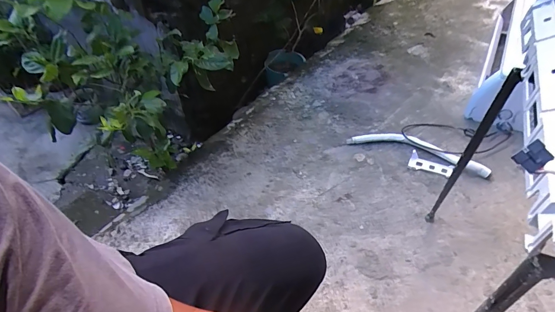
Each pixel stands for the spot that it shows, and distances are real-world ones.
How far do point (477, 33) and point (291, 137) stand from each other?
1.354 meters

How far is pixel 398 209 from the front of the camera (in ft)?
3.273

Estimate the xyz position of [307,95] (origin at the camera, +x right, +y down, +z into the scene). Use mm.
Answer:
(134, -264, 1457)

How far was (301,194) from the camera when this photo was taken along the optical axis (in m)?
1.058

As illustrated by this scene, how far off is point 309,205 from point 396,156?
0.377m

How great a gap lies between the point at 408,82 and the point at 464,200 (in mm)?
684

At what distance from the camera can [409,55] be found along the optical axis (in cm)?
168.6

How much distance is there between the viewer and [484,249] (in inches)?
34.64

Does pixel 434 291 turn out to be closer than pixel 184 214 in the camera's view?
Yes

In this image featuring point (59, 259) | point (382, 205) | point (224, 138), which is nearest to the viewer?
point (59, 259)

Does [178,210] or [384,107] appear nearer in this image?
[178,210]

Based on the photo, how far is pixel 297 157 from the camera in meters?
1.183

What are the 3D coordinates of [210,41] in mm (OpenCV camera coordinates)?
(-213, -367, 1062)

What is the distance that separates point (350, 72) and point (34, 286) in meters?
1.550

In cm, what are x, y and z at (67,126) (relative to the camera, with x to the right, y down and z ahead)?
(-58.7, -8.2, 92.9)

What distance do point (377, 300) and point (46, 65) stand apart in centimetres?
103.1

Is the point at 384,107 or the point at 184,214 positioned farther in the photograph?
the point at 384,107

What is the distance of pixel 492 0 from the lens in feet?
7.134

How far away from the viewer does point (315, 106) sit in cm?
140.7

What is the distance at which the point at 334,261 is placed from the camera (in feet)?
2.914

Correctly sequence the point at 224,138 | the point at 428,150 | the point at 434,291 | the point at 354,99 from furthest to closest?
the point at 354,99 > the point at 224,138 > the point at 428,150 > the point at 434,291

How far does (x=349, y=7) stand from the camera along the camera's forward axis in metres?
2.485

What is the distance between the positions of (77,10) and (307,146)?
2.729 ft
